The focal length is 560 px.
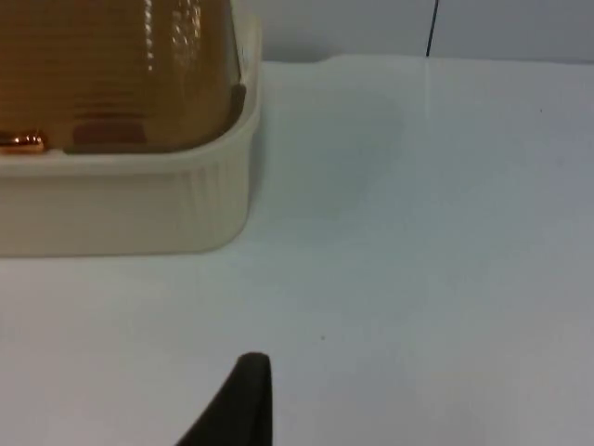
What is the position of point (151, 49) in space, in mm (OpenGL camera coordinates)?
(-102, 135, -405)

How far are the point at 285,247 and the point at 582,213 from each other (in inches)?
11.51

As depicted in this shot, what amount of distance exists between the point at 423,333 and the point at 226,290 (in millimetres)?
170

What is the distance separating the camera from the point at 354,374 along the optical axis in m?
0.436

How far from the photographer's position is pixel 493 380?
1.420 ft

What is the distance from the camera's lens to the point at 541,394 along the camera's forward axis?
425mm

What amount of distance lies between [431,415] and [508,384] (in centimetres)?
6.7

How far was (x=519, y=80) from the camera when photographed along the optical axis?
0.720m

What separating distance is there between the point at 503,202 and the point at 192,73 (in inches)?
13.06

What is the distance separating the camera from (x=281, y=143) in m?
0.635

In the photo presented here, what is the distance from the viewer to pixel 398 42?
2.455 feet

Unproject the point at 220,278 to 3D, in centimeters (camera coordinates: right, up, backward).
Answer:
(-6.7, -3.5, -50.1)

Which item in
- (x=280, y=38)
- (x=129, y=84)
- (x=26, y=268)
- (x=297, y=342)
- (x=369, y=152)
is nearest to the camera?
(x=129, y=84)

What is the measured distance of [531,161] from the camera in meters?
0.611

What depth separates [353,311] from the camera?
18.74 inches

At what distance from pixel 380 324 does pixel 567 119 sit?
1.237 ft

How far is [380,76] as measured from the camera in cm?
72.8

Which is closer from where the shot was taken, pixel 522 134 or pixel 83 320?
pixel 83 320

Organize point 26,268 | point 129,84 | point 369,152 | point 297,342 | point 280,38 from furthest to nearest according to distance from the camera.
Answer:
point 280,38 → point 369,152 → point 26,268 → point 297,342 → point 129,84

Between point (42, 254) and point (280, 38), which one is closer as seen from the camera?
point (42, 254)

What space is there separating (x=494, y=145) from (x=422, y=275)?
215 millimetres

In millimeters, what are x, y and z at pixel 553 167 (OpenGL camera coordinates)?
(272, 76, -604)
